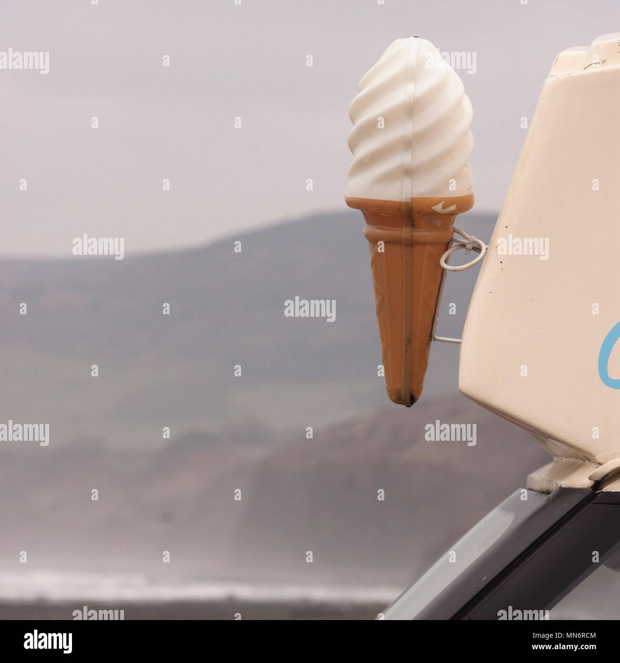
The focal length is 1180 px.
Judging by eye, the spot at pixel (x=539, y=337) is 217cm from the camera.
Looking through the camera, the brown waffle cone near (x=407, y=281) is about 243cm away.
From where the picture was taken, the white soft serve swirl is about 233cm away.
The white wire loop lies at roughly 243cm from the camera.
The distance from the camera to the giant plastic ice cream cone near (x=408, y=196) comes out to 234cm.
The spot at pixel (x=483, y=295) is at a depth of 223cm.
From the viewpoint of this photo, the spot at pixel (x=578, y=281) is 215cm away.
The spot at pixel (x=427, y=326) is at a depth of 246cm.
